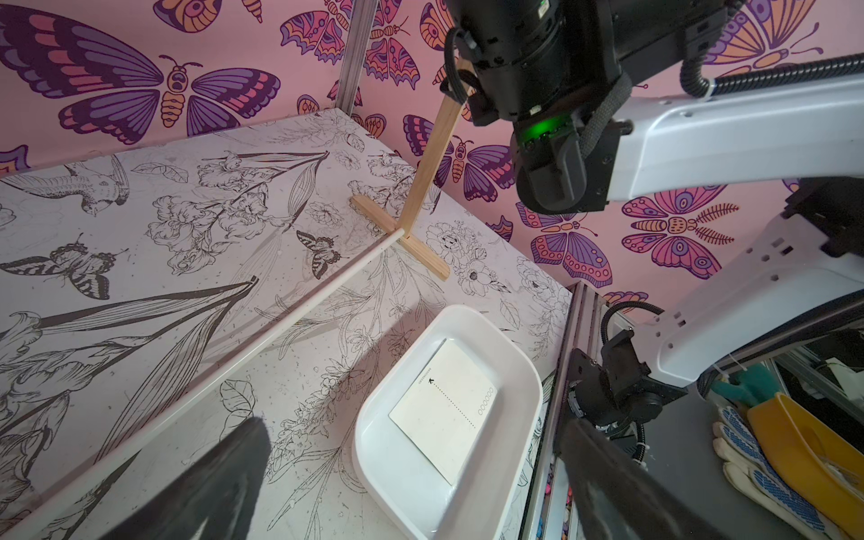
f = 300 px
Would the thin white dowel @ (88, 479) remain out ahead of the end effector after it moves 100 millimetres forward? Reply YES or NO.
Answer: NO
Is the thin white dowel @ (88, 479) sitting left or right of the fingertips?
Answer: Going by the photo, left.
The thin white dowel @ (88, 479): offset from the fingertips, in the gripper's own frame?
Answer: It's 264 millimetres to the left, 166 millimetres down and 81 millimetres forward in the gripper's frame.
